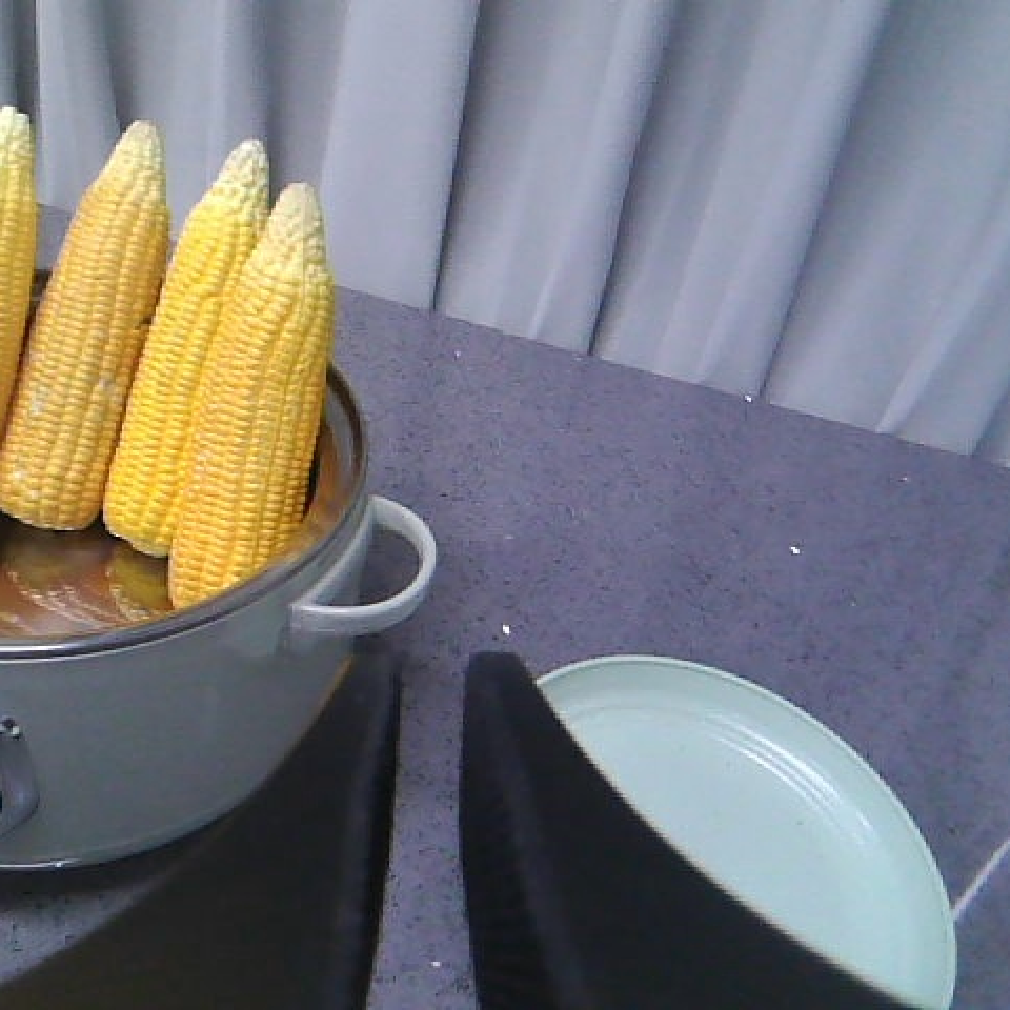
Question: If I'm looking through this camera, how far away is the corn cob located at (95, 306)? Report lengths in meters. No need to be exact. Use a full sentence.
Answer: The estimated depth of the corn cob located at (95, 306) from the camera is 0.44 m.

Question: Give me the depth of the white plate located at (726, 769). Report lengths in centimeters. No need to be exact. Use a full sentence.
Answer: In camera coordinates, the white plate located at (726, 769) has a depth of 47 cm.

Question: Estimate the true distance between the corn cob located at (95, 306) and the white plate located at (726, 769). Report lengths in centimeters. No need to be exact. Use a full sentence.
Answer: The Euclidean distance from the corn cob located at (95, 306) to the white plate located at (726, 769) measures 34 cm.

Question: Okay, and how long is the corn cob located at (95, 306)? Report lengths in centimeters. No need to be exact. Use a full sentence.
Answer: The longest measurement of the corn cob located at (95, 306) is around 18 cm.

